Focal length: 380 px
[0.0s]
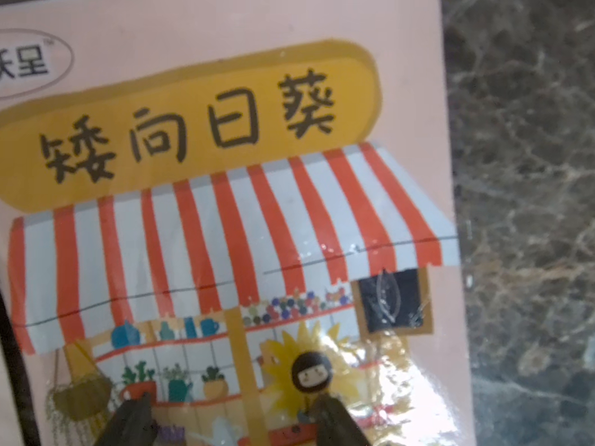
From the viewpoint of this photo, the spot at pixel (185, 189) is 86 millimeters away.
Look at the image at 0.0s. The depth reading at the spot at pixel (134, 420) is 82 millimeters.
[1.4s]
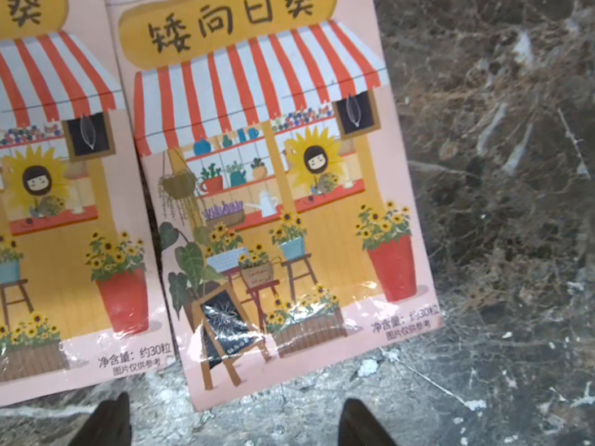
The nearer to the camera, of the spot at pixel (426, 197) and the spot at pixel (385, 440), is the spot at pixel (385, 440).
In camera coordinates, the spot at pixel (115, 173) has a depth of 139 millimeters.
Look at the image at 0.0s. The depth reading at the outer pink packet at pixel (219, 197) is 88 millimeters.
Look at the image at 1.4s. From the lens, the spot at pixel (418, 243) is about 177 millimeters away.
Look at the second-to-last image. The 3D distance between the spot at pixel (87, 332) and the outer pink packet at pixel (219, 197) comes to 44 millimeters.
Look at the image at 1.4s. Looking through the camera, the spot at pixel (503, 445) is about 204 millimeters away.
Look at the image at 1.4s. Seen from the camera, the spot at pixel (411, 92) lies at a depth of 173 millimeters.
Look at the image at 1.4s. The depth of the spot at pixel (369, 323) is 174 millimeters.
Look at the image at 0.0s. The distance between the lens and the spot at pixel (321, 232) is 94 millimeters.
